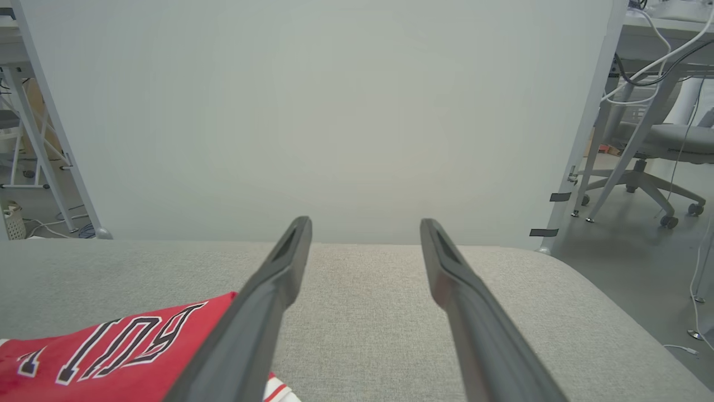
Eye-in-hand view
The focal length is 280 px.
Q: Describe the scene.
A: Two grey gripper fingers reach over a light speckled surface, with a red garment with dark, white-edged lettering at the lower left. A plain pale panel stands behind the surface. Beyond it are desks, cables and an office chair on wheels at the right.
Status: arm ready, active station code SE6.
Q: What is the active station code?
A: The active station code is SE6.
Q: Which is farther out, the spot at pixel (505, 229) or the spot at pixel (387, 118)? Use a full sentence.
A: When the spot at pixel (505, 229) and the spot at pixel (387, 118) are compared by camera distance, the farther is the spot at pixel (505, 229).
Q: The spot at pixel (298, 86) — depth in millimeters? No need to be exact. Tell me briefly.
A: The spot at pixel (298, 86) sits 550 millimetres from the camera.
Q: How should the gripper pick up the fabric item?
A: Pinch a raised fold of the fabric gently between the fingers and lift it slowly.
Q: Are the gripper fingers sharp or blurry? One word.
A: Blurry
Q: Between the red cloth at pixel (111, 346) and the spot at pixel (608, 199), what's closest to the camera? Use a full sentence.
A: Of the red cloth at pixel (111, 346) and the spot at pixel (608, 199), the lower depth value goes to the red cloth at pixel (111, 346).
